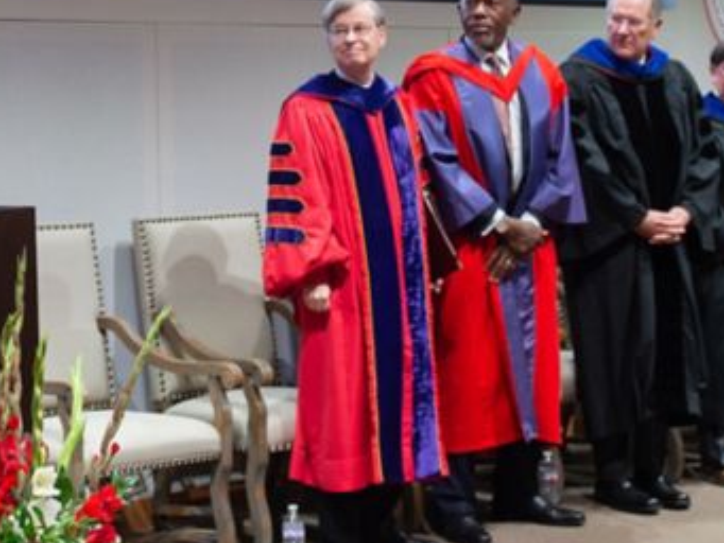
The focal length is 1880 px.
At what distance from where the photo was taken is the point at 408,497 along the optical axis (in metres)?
5.70

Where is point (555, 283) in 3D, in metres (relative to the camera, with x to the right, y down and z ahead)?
(0.58, 0.04, 5.76)

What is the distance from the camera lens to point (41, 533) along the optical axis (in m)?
2.87

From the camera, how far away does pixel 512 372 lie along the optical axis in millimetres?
5632

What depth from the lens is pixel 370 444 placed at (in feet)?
17.2

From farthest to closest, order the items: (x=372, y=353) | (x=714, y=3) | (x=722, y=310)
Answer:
1. (x=714, y=3)
2. (x=722, y=310)
3. (x=372, y=353)

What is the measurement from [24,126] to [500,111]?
146cm

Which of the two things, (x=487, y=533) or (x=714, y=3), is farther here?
(x=714, y=3)

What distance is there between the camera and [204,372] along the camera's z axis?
5.22 metres

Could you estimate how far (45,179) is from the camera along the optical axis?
19.1 ft

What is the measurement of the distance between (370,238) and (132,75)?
3.82 ft

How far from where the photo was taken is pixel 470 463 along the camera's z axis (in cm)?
571

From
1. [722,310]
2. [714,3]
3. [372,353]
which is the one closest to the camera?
[372,353]

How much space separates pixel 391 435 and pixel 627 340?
40.2 inches

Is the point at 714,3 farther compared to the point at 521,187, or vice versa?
the point at 714,3

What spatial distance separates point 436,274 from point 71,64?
4.38 feet

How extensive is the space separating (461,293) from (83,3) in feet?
4.94

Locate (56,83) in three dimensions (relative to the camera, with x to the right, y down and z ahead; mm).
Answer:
(-954, -589, 5817)

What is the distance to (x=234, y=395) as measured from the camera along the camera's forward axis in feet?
18.4

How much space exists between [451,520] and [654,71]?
161 cm

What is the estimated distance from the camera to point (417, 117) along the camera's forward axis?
18.4 feet

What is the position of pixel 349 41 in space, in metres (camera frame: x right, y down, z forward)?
(-0.04, -0.64, 5.27)
